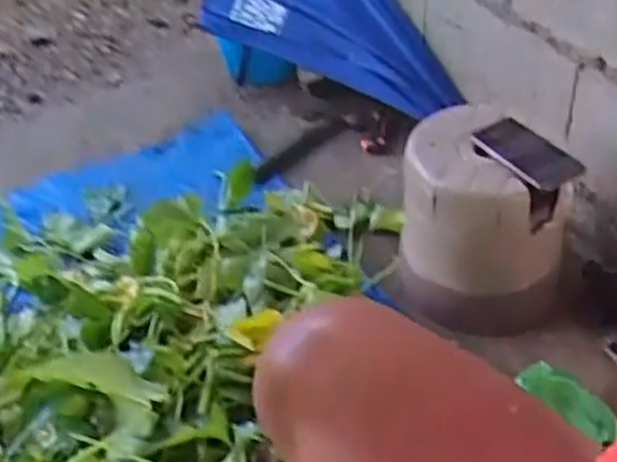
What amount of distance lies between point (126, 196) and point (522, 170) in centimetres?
70.0

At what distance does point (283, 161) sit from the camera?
4.646 feet

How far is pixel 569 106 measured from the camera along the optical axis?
3.995ft

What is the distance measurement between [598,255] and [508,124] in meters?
0.31

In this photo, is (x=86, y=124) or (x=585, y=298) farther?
(x=86, y=124)

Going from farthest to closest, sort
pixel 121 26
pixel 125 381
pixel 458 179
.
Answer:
pixel 121 26 > pixel 458 179 > pixel 125 381

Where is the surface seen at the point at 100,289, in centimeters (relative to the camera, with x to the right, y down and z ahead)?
(-28.0, 8.1, 107.7)

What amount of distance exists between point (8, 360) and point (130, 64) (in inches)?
56.36

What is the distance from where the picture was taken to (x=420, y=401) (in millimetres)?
462

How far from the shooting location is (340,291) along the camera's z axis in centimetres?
103.5

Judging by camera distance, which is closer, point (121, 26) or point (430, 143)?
point (430, 143)

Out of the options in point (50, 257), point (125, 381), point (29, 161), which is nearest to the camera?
point (125, 381)

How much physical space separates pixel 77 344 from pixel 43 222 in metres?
0.41

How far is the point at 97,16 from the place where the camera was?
8.244 ft

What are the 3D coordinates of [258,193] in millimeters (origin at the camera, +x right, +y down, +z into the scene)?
(-85, -65, 1348)

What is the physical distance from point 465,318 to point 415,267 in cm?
12.2

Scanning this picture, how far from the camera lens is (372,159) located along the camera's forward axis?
143.3 cm

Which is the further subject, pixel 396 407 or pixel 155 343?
pixel 155 343

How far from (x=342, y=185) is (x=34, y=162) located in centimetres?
59.1

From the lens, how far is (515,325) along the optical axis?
3.711 feet

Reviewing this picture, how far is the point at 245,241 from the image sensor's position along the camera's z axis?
1.14 metres

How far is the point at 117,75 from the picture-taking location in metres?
2.30

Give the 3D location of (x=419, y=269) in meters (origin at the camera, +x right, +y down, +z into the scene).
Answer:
(0.158, 0.055, 1.081)
